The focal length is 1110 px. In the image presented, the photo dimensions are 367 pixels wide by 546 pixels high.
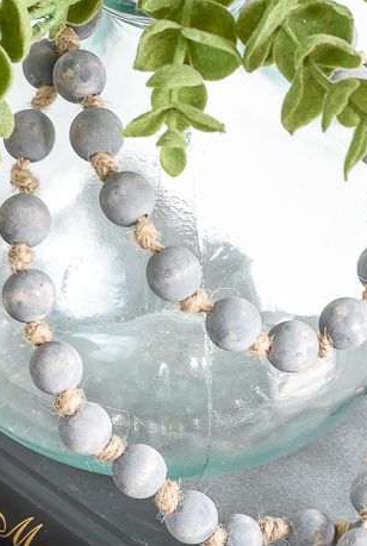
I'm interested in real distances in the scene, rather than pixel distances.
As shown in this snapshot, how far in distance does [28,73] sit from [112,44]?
4cm

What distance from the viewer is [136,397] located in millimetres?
492

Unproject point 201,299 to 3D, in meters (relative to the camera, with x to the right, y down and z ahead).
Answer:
(0.01, 0.01, 0.44)

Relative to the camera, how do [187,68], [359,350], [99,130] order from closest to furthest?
[187,68]
[99,130]
[359,350]

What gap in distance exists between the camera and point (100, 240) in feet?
1.61

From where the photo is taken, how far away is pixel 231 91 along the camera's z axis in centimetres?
48

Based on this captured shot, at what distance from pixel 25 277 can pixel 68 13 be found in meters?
0.11

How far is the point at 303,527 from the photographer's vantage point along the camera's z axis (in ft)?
1.68

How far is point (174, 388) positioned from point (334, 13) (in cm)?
21

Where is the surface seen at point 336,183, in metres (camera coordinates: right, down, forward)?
(0.07, -0.04, 0.50)

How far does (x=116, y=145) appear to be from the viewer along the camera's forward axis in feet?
1.46

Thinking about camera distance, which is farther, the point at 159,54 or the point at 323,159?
the point at 323,159

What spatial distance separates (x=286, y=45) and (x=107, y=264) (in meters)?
0.18

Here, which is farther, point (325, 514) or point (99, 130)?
point (325, 514)

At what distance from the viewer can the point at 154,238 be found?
1.42ft

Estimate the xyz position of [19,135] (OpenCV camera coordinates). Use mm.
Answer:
(-66, -56, 455)

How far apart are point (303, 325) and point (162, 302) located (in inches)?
3.1

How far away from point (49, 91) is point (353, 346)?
6.6 inches

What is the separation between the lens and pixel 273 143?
0.49 metres

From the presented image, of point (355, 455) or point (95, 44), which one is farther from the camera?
point (355, 455)

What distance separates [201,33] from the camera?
334 mm

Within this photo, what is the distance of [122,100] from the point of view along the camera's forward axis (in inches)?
18.9

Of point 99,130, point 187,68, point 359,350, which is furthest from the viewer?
point 359,350
